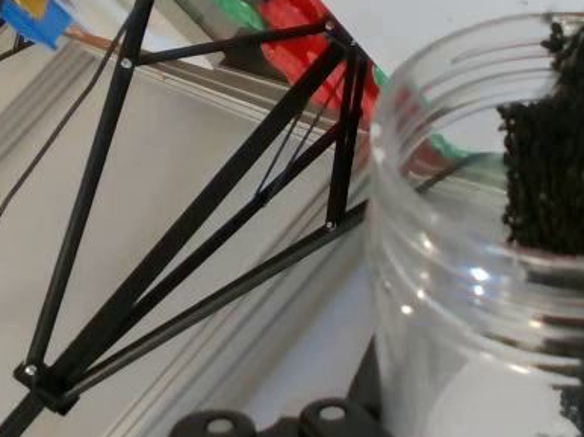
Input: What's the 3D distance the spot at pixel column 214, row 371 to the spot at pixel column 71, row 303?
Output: 0.63 m.
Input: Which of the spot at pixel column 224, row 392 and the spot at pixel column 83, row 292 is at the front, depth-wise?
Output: The spot at pixel column 224, row 392.
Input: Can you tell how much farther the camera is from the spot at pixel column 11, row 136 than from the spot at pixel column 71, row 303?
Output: 0.97 m.
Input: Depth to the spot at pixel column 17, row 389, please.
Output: 1.54 m.
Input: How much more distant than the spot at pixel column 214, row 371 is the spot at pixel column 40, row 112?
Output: 1.50 m.
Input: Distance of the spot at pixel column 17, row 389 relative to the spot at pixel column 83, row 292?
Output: 0.19 m.
